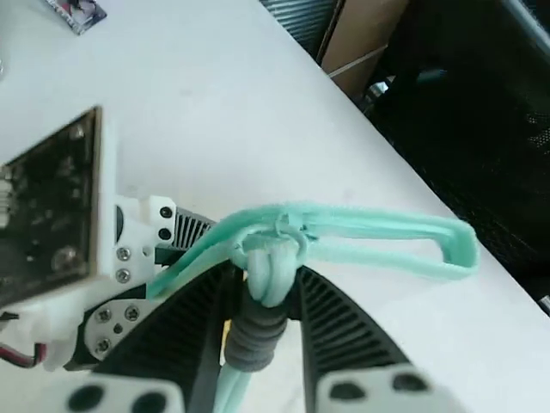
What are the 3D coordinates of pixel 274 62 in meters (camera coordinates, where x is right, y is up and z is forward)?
(-0.011, 0.188, 0.506)

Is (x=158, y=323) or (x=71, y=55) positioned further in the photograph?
(x=71, y=55)

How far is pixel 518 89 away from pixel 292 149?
29.5 cm

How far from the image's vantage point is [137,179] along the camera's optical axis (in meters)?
0.37

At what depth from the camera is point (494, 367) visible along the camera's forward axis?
40.9cm

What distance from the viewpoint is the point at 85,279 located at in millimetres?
86

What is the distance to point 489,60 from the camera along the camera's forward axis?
0.50 metres

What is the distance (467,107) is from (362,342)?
0.56 m

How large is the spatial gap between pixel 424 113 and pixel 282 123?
0.29 m

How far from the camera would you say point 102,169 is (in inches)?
3.46

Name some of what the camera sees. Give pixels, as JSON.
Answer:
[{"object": "pouch", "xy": [369, 231]}]

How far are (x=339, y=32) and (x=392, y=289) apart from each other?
2.848ft

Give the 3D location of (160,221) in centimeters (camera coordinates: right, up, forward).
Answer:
(-5.3, -0.6, 16.7)

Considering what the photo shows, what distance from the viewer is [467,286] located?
446 mm

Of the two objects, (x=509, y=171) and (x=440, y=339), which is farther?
(x=509, y=171)

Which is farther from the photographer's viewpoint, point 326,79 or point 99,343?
point 326,79

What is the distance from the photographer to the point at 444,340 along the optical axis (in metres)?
0.40

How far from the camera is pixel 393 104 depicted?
68.7cm
